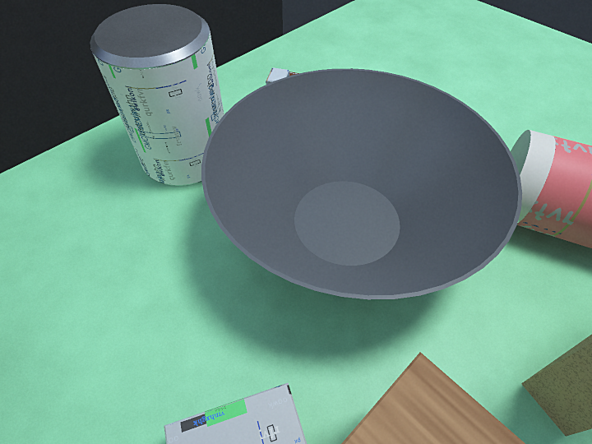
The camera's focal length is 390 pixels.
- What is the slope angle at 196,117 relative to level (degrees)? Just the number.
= 90
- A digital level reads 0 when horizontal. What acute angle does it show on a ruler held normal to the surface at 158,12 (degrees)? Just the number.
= 90
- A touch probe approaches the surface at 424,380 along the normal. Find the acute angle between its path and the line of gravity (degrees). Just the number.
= 0
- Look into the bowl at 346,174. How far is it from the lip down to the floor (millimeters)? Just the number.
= 64
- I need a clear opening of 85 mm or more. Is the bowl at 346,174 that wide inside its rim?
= Yes.
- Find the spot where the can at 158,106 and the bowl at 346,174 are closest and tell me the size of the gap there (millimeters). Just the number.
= 18
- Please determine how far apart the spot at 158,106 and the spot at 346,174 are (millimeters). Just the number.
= 146
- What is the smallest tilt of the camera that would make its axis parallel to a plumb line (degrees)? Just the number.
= 37
